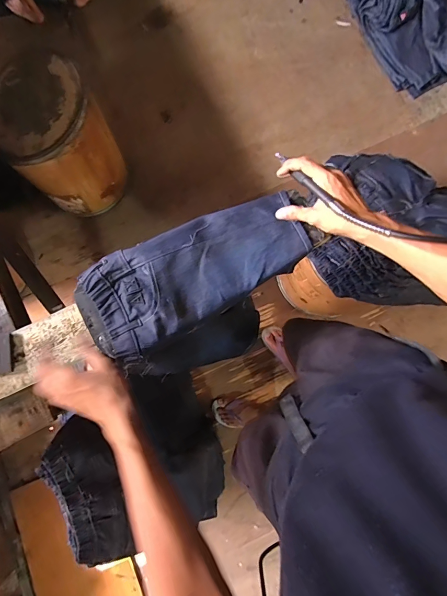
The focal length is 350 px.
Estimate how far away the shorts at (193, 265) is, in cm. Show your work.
Edges: (87, 328), (299, 223)
Actual size ~ 40.3 cm
Apparent size = sqrt((299 - 87)**2 + (328 - 223)**2) = 237 px
Distance = focal length * actual size / apparent size = 350 * 40.3 / 237 = 59.5 cm
